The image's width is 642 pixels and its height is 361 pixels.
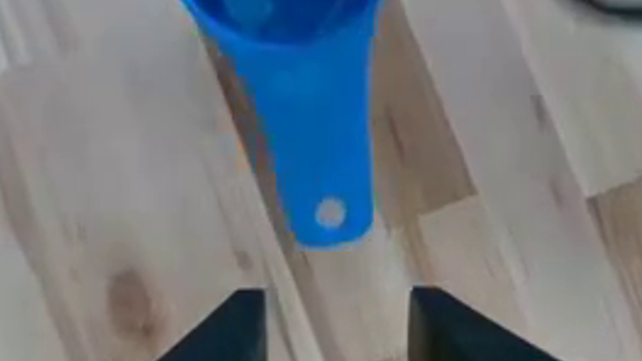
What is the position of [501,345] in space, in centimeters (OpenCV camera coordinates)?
(1.9, 1.8, 8.7)

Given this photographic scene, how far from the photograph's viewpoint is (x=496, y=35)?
0.36m

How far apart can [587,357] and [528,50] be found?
135 mm

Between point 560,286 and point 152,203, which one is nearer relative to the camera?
point 152,203

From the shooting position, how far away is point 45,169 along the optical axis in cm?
31.8

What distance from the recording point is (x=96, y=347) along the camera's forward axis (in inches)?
12.29

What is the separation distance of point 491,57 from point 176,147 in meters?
0.14

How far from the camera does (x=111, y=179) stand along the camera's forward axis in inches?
12.65

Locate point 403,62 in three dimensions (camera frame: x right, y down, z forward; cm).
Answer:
(3.5, -5.1, 34.7)

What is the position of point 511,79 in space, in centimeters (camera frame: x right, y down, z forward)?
(8.3, -4.4, 35.4)

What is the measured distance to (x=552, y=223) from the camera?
1.145ft

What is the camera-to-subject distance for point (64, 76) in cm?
32.3

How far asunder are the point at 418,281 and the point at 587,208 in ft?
0.27

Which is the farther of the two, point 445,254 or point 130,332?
point 445,254

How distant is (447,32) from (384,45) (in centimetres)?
2.9

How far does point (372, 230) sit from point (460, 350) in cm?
25.0

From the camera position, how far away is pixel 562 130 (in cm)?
35.5

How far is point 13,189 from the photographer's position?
1.032 feet

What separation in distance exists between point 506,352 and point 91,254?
0.26 m

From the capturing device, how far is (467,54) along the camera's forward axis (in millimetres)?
352

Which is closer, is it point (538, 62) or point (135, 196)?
point (135, 196)
